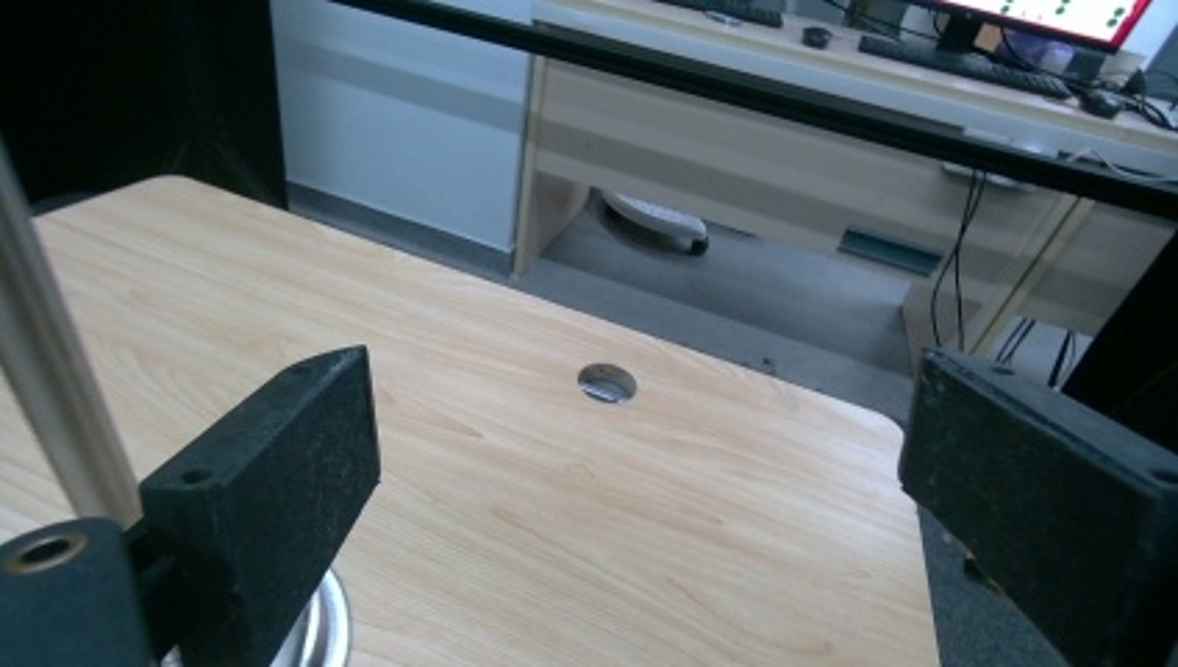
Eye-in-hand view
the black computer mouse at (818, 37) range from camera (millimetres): 1284
